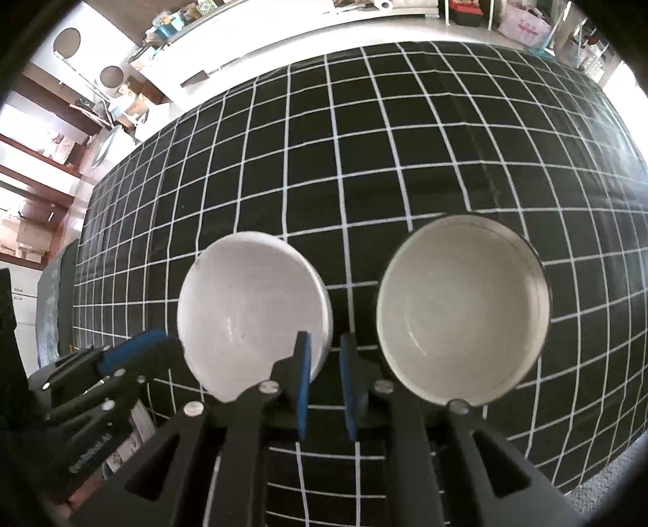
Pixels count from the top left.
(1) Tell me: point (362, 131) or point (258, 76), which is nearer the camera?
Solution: Point (362, 131)
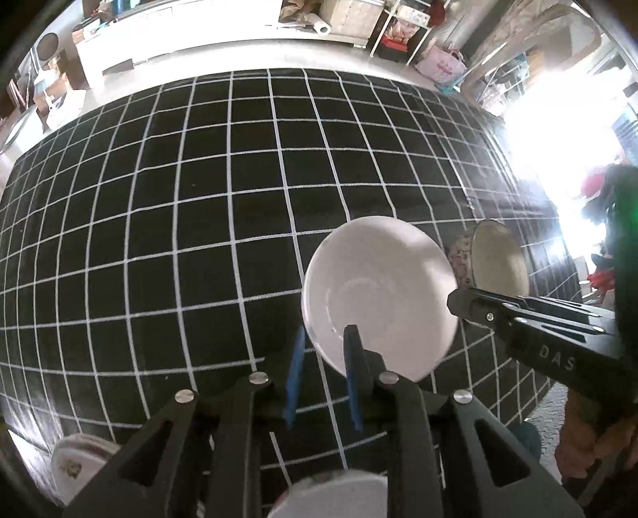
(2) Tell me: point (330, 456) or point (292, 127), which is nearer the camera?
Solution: Point (330, 456)
